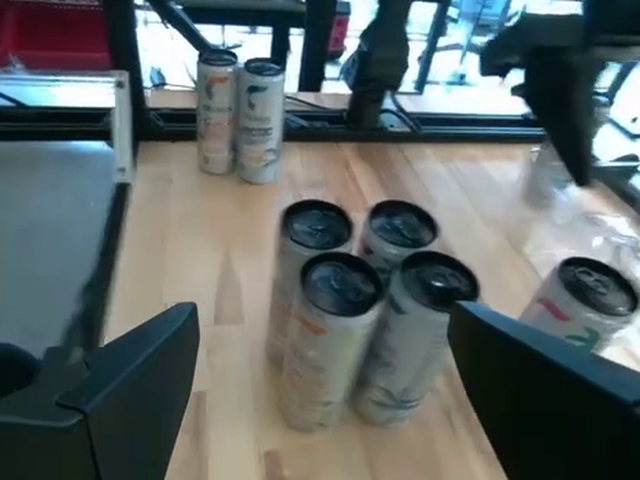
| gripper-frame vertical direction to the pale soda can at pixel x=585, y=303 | Down. |
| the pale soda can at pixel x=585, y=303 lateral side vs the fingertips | Right. |
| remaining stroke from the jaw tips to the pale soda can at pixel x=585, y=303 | 16 cm. |
